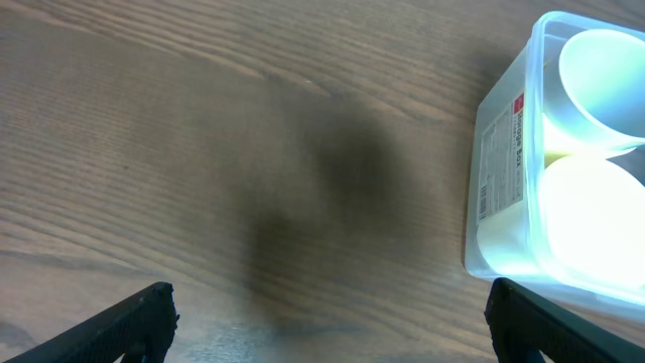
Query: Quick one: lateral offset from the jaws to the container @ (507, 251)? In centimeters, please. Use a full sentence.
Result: The left/right displacement of the container @ (507, 251) relative to the tool tip is 11 centimeters right.
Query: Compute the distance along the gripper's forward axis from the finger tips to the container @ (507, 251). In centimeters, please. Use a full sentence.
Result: Looking down the gripper's axis, the fingertips are behind the container @ (507, 251) by 9 centimeters.
